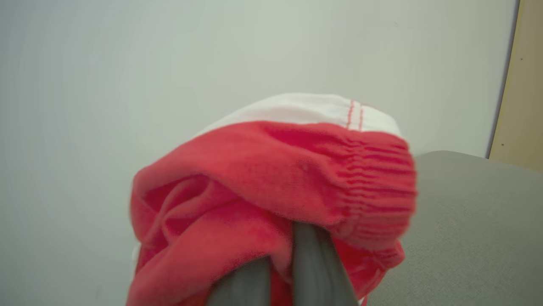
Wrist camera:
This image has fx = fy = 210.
Distance of the spot at 487,251 from the lens, in metres? Leave out the unit.
Answer:
0.321
What's the length of the vector from the spot at 49,244 to the spot at 124,100, in metres? Leave out the unit.
Answer:
0.381
Which is the more distant of the spot at 396,114 and the spot at 68,154?
Answer:
spot at 396,114
Would you say the spot at 219,111 sits under 1 m away from the camera?
Answer:
yes
Is it more than 0.2 m from the camera to the spot at 124,100?
Answer:
yes
Which is farther away in this picture, the spot at 49,244 or the spot at 387,37?
Answer:
spot at 387,37
